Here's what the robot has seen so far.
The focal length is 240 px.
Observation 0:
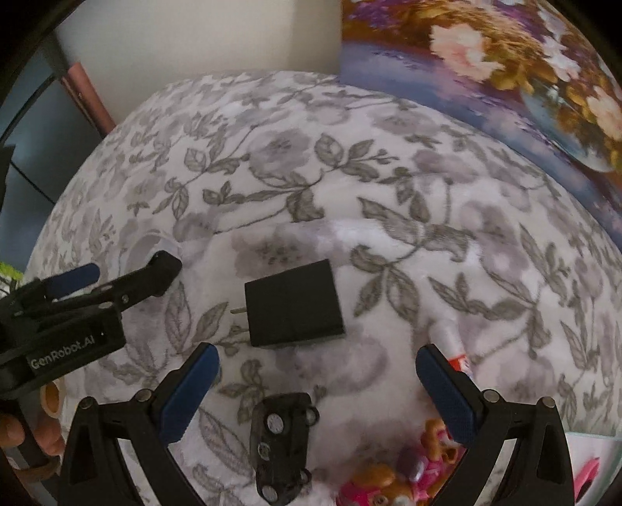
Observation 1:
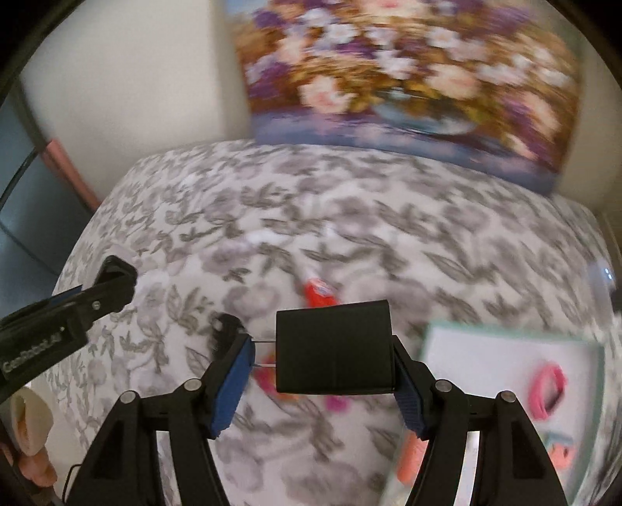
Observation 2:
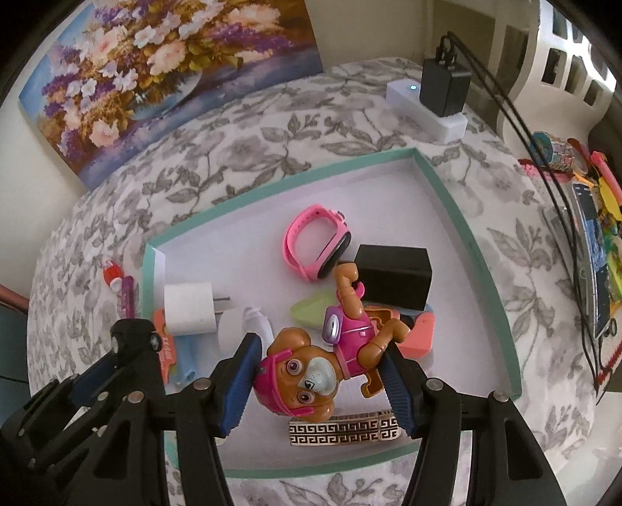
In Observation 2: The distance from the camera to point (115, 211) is 29.7 centimeters.
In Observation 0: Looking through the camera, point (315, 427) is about 12.3 centimeters away.
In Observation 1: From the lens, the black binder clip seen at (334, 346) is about 9.6 centimeters away.
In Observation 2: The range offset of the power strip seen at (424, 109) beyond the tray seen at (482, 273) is 6.0 centimeters.
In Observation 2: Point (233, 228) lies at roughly 22.4 centimeters from the camera.
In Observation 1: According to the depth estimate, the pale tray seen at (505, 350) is 18.2 centimeters from the camera.
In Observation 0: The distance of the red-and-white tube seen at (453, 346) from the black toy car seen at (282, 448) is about 10.8 centimeters.
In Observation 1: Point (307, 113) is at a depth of 34.4 centimeters.
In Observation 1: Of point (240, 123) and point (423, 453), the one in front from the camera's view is point (423, 453).
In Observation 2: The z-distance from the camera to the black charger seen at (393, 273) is 14.1 centimeters.
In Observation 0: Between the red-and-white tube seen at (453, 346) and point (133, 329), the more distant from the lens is point (133, 329).
